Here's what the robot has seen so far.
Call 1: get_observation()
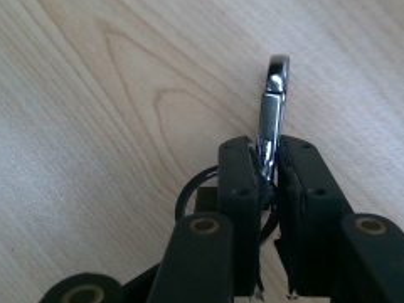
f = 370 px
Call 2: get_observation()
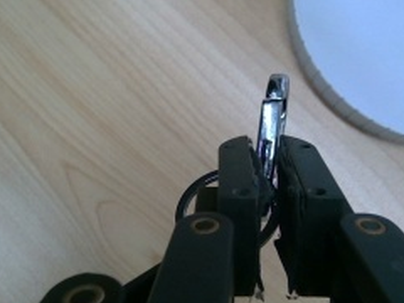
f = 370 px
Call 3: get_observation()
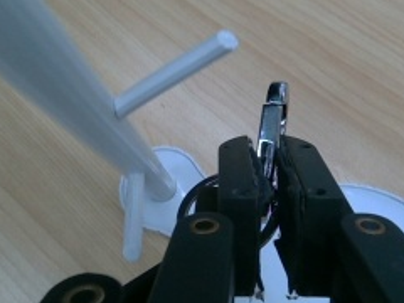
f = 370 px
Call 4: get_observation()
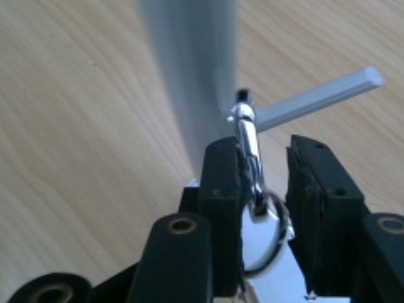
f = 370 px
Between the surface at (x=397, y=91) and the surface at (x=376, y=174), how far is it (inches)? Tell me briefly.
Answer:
About 2.9 in apart.
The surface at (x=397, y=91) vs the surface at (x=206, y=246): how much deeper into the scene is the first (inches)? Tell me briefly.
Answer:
8.5 in.
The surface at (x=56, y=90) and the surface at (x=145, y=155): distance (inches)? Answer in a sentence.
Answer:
I'd say 3.9 in.
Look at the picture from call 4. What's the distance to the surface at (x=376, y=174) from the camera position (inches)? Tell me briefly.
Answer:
Approximately 10.2 in.
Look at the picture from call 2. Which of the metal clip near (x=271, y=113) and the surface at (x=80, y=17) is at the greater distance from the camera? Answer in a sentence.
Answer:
The surface at (x=80, y=17) lies farther out.
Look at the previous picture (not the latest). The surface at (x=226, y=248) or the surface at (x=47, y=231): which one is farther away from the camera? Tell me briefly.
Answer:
The surface at (x=47, y=231).
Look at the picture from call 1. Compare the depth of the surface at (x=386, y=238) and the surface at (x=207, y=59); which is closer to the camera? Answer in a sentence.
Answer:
The surface at (x=386, y=238) is closer.
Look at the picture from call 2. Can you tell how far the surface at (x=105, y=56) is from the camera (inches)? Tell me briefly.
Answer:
Around 8.8 in.
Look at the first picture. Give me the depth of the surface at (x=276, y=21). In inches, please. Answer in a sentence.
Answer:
That's 4.8 in.
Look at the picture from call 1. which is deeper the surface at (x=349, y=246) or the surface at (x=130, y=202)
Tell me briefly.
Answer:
Farther: the surface at (x=130, y=202)
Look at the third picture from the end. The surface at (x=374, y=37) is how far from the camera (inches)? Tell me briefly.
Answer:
Close to 8.0 in.
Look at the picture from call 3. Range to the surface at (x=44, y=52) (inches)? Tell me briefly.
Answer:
3.6 in, roughly.
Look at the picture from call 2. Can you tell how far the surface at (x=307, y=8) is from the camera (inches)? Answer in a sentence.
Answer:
I'd say 8.1 in.
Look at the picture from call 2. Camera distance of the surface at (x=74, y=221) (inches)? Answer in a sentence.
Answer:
Its depth is about 8.2 in.
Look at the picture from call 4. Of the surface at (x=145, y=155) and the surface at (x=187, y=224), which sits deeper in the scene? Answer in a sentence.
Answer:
It would be the surface at (x=145, y=155).
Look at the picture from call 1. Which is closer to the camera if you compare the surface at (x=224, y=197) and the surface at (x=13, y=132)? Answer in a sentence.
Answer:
I'd say the surface at (x=224, y=197).
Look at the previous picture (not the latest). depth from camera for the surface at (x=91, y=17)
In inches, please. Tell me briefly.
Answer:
Looks like 12.6 in.
